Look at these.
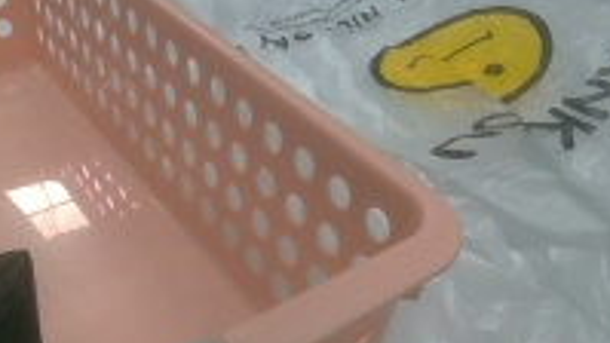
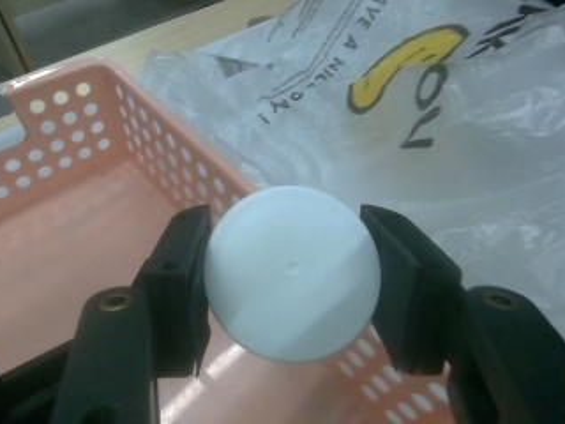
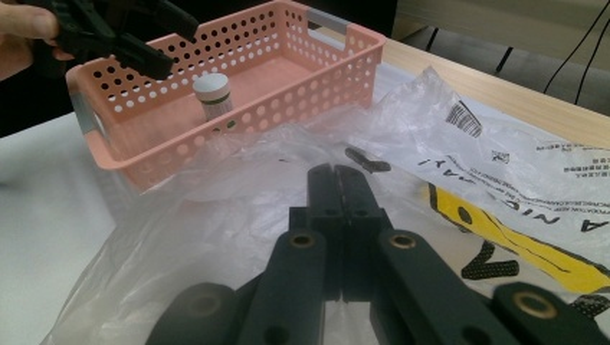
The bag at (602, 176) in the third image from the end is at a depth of 325mm.
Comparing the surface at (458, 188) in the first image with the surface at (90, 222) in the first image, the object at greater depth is the surface at (458, 188) in the first image.
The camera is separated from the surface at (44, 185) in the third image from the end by 272mm.
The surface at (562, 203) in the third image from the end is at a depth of 304mm.
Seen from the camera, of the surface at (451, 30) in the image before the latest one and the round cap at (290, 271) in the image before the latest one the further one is the surface at (451, 30) in the image before the latest one.
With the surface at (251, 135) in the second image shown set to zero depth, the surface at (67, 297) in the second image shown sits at -87mm.
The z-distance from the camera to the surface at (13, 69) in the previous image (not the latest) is 1300mm.
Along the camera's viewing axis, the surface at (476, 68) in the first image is 391mm out.
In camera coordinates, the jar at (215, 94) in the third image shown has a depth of 343mm.
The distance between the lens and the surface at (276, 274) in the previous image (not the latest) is 74mm.
